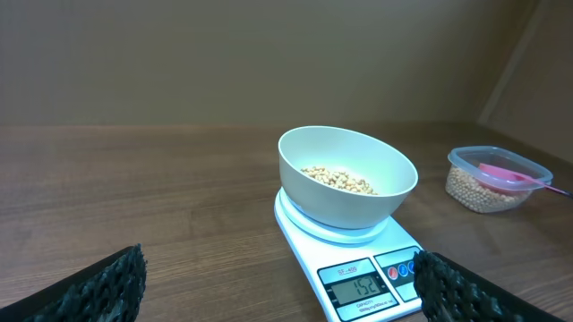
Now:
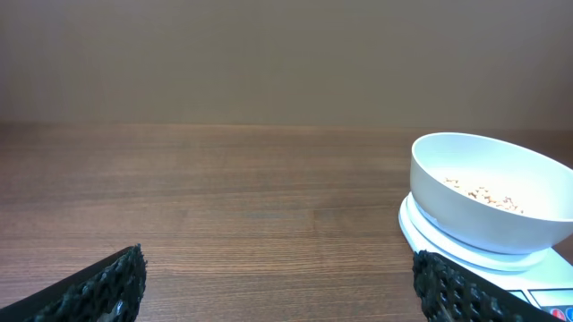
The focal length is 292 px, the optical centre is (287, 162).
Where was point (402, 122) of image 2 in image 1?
[283, 116]
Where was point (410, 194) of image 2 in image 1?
[281, 186]
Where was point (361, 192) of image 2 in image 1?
[241, 188]
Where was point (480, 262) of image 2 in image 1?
[339, 240]
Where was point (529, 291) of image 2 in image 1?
[374, 256]
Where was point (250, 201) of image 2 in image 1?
[117, 210]
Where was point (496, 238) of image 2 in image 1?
[347, 217]
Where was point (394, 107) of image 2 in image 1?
[275, 103]
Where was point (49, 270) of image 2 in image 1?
out of view
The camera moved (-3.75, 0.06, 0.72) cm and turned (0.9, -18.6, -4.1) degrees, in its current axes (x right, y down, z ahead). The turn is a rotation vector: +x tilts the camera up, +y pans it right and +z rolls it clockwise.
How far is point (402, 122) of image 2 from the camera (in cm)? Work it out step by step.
Match in image 1: (283, 116)
Lens distortion: small
Without the rotation = (283, 116) rotated by (-0.9, 18.6, 4.1) degrees = (384, 122)
Shift in x = 384 − 402 = -18 px
Pixels from centre = 384 − 287 = 97 px
Depth = (focal length × move right − pixels from centre × move ahead) / shift = (292 × (-3.75) − 97 × 0.72) / (-18) = (-1095 − 69.84) / (-18) = -1164.84 / (-18) = 64.7 cm
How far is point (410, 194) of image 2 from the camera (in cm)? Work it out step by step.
Match in image 1: (281, 186)
Lens distortion: small
Without the rotation = (281, 186) rotated by (-0.9, 18.6, 4.1) degrees = (377, 195)
Shift in x = 377 − 410 = -33 px
Pixels from centre = 377 − 287 = 90 px
Depth = (focal length × move right − pixels from centre × move ahead) / shift = (292 × (-3.75) − 90 × 0.72) / (-33) = (-1095 − 64.8) / (-33) = -1159.8 / (-33) = 35.1 cm
